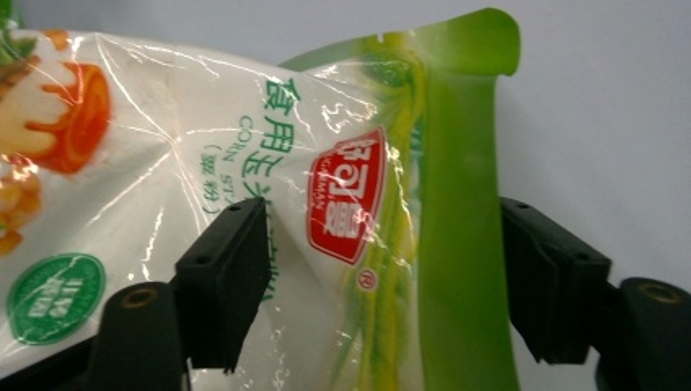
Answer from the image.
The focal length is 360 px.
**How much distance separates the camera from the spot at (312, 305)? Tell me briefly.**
Its depth is about 9.5 cm.

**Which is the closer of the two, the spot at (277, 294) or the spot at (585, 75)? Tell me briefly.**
The spot at (277, 294), by the look of it.

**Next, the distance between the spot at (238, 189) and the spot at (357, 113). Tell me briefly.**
approx 3.8 cm

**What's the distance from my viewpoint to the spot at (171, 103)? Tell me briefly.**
Close to 9.7 cm.

